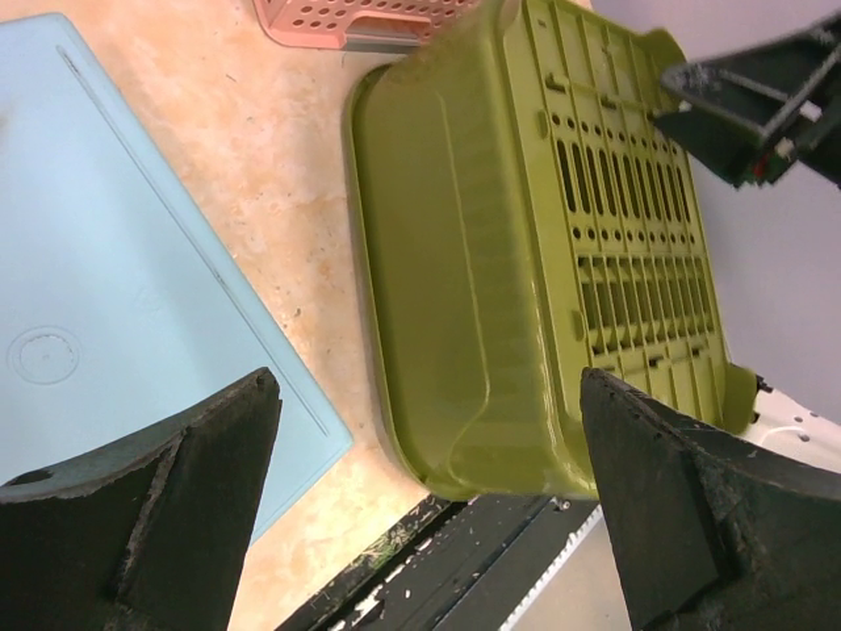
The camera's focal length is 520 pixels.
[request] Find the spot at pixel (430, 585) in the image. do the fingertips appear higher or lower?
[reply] higher
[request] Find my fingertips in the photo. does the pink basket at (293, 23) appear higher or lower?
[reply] higher
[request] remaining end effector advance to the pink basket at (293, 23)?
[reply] 33.6 centimeters
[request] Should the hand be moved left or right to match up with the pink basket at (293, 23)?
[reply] left
